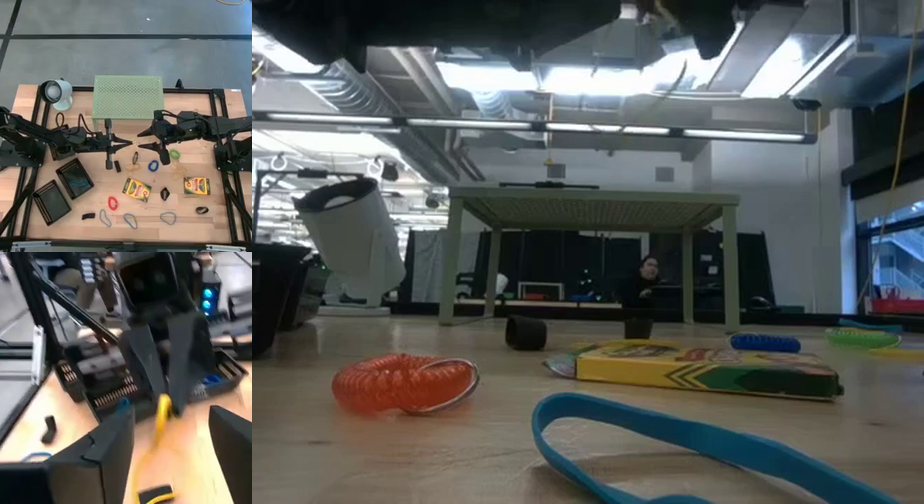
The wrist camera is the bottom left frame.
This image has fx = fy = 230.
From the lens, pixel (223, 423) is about 8.6 centimetres away.
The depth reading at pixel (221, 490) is 33.8 centimetres.
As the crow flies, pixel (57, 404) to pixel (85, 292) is 191.1 centimetres.
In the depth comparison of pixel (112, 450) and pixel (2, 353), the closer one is pixel (112, 450).
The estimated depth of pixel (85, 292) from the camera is 222.1 centimetres.
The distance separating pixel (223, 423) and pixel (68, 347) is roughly 17.3 centimetres.
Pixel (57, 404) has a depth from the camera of 53.9 centimetres.
